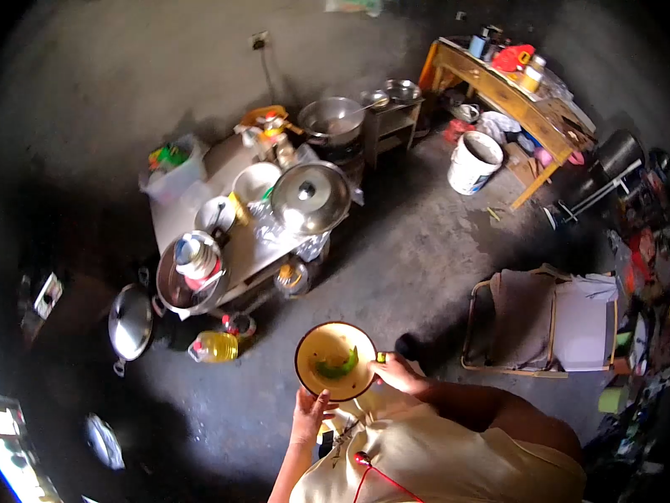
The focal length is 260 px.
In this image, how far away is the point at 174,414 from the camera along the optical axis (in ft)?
3.808

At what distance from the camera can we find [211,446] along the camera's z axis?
3.751 ft

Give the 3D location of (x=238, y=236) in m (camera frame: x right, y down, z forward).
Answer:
(-0.398, -0.063, 1.009)

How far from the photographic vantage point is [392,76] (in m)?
1.578

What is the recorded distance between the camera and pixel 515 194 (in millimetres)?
1660

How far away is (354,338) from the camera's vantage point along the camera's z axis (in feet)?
1.975

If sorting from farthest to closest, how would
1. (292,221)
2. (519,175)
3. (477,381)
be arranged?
(519,175), (477,381), (292,221)

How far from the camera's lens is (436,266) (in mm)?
1481

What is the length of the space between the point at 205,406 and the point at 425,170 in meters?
2.153

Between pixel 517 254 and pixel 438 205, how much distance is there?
0.714 meters

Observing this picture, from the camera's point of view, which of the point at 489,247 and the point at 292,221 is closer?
the point at 292,221

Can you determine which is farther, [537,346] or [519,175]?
[519,175]

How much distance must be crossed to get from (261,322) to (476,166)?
5.352 ft

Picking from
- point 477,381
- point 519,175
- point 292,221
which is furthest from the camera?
point 519,175

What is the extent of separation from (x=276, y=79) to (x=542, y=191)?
221.4cm

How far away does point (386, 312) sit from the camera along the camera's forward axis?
1395 mm

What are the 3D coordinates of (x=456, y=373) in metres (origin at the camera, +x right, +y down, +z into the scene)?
(0.688, 0.683, 1.212)

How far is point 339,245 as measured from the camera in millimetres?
1649

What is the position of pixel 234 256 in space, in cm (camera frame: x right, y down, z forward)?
(-41.1, 2.0, 100.0)

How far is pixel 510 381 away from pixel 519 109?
5.175ft

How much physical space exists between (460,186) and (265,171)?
1.307 m

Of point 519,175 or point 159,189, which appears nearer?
point 159,189

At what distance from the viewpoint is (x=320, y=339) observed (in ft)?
1.881
